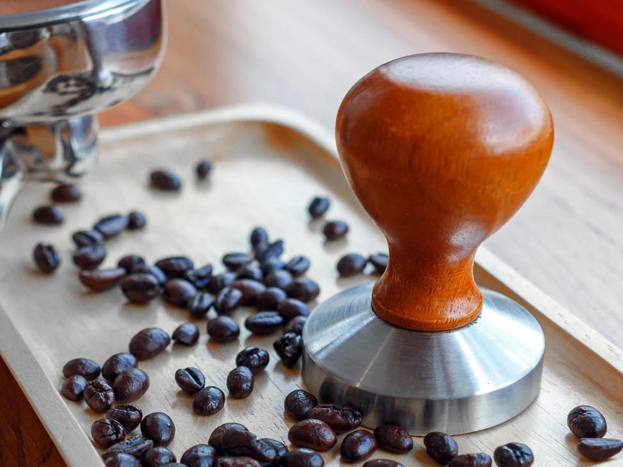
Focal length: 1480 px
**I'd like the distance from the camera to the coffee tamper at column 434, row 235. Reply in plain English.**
The coffee tamper at column 434, row 235 sits 34.3cm from the camera.

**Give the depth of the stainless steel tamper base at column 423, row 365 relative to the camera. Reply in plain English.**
The stainless steel tamper base at column 423, row 365 has a depth from the camera of 35.5cm.

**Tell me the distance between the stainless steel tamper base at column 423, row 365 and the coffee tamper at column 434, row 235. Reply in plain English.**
The coffee tamper at column 434, row 235 lies at a distance from the stainless steel tamper base at column 423, row 365 of about 3.3cm.

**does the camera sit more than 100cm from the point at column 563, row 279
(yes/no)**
no

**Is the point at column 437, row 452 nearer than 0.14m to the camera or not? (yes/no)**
no

